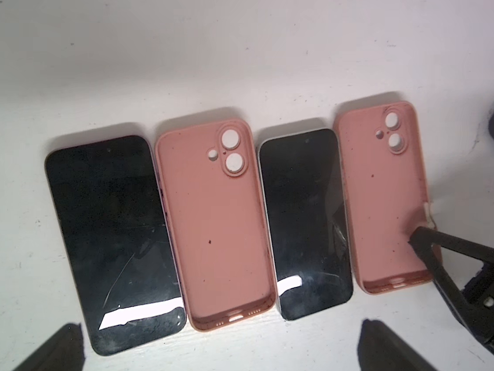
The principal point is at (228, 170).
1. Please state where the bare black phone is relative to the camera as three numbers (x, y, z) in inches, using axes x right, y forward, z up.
(-3.2, 8.6, -1.9)
